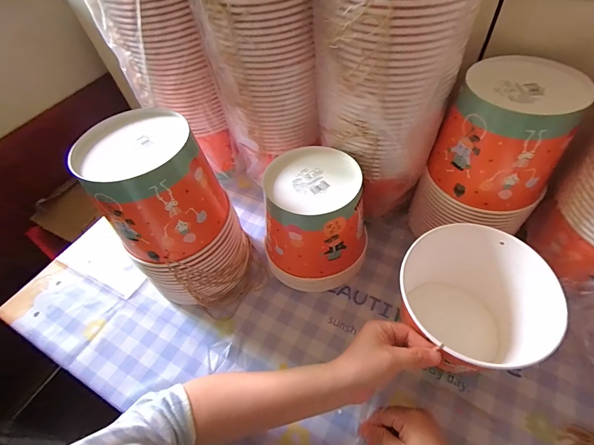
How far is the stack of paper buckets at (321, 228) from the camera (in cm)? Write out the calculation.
Edge pixels: (315, 146), (315, 292)
True span ≈ 22.3 cm
Apparent span = 292 - 146 = 146 px
Focal length ≈ 310 px
Depth = focal length * true span / apparent span = 310 * 22.3 / 146 = 47.3 cm
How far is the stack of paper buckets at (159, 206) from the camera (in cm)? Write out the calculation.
Edge pixels: (105, 119), (229, 294)
True span ≈ 30.5 cm
Apparent span = sqrt((229 - 105)^2 + (294 - 119)^2) = 214 px
Depth = focal length * true span / apparent span = 310 * 30.5 / 214 = 44.2 cm
